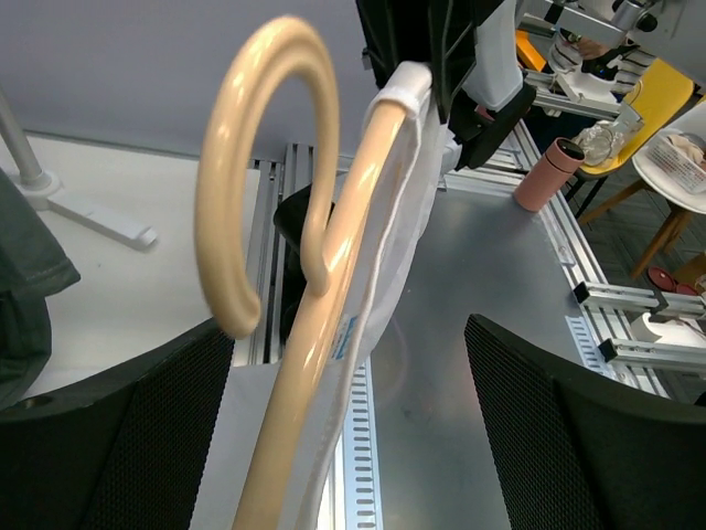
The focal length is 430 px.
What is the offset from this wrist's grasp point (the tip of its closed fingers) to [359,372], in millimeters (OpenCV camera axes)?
(8, 113, 399)

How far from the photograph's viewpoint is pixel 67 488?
0.06m

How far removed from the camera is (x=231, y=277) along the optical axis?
2.73 inches

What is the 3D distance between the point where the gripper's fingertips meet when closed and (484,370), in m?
0.05

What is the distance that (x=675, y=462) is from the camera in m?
0.05

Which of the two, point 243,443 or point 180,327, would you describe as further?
point 180,327

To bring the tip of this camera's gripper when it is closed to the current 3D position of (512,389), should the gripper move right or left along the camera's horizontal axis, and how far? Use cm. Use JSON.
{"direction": "right", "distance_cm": 4.2}

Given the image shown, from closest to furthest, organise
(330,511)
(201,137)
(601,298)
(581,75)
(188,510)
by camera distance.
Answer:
(188,510) < (330,511) < (601,298) < (201,137) < (581,75)

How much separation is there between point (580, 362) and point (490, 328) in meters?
0.61

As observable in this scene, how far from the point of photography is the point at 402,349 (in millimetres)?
585

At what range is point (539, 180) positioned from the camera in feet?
2.66

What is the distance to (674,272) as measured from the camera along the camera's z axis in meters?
2.17

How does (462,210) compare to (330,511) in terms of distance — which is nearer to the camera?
(330,511)

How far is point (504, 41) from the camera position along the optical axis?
0.45 m

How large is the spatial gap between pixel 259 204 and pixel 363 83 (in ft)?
0.89

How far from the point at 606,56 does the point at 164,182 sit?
119.2cm

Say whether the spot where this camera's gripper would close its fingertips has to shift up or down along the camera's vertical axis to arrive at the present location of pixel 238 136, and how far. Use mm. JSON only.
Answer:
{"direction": "up", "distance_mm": 40}

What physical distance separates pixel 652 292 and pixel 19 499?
896 millimetres

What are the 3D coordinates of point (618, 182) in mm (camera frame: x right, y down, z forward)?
(1513, -495, 2444)

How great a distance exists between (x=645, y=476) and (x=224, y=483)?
1.476 feet

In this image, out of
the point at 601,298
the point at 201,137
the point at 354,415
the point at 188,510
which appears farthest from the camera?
the point at 201,137

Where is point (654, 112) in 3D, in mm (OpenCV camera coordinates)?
(1277, -668, 1810)

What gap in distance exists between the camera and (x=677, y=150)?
1803 mm

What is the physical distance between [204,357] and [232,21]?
66.2cm

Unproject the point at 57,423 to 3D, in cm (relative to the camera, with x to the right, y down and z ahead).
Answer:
(-4.3, 2.2, 6.2)

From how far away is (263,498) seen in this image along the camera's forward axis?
114 mm

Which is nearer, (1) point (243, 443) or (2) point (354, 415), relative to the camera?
(1) point (243, 443)
